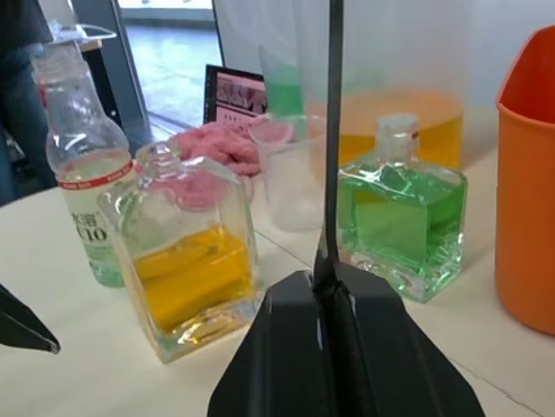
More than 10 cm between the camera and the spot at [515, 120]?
Yes
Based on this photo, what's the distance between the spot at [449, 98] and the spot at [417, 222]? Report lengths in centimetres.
20.9 cm
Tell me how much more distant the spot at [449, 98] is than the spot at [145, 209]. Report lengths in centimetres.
18.8 cm
